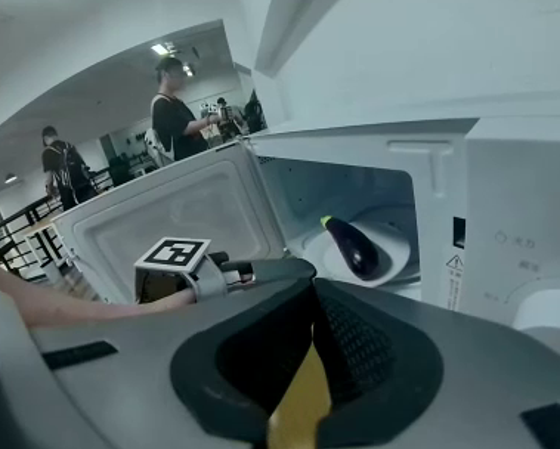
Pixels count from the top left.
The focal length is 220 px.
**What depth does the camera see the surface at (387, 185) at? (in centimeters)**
Roughly 46.3 cm from the viewpoint.

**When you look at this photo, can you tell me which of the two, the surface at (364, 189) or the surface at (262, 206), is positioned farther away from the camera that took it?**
The surface at (364, 189) is deeper.

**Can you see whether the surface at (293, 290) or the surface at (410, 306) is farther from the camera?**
The surface at (293, 290) is deeper.

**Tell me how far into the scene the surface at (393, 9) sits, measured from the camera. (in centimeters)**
Around 34.1 cm.

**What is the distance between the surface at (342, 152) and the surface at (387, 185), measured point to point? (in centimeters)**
That's roughly 35.9 cm.

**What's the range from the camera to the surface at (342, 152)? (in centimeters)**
The depth is 16.2 cm.

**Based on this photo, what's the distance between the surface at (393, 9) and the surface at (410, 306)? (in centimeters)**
About 65.5 cm, straight-line.

